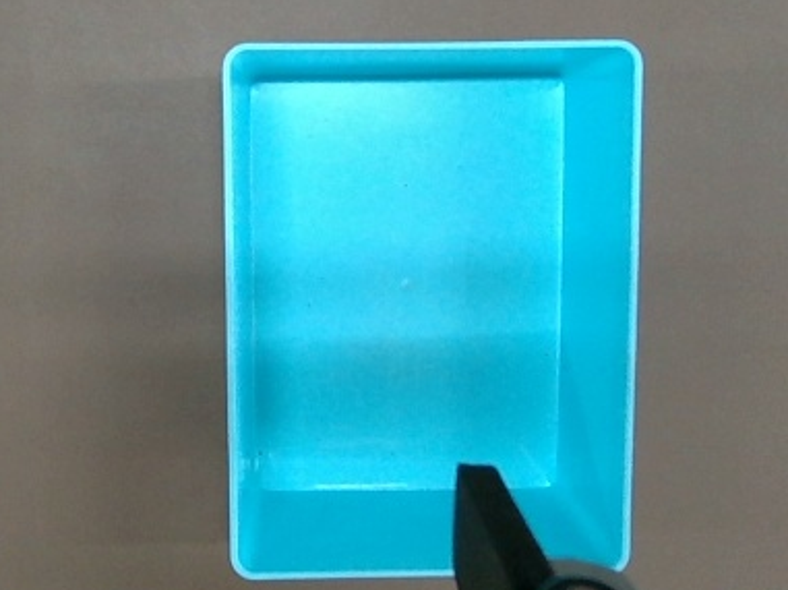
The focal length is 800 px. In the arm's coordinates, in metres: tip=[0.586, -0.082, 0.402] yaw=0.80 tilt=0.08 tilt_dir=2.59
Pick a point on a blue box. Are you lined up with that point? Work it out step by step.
Blue box: at (433, 199)
Going straight down, the gripper lands at: (269, 255)
Error right in the image ≈ 0.114 m
Error up in the image ≈ 0.039 m
Image right, in the arm's axes = (cos(yaw), sin(yaw)) = (cos(0.80), sin(0.80)) = (0.697, 0.717)
Image up, in the arm's axes = (-sin(yaw), cos(yaw)) = (-0.717, 0.697)
Move = error right × image right + error up × image up = 0.114 × (0.697, 0.717) + 0.039 × (-0.717, 0.697) = (0.051, 0.109) m
Target = tip + move = (0.586, -0.082) + (0.051, 0.109) = (0.637, 0.027) m
Length of the move = √(0.051² + 0.109²) = 0.120 m
Lined up (within 0.02 m)? 0.120 ≥ 0.02, so no
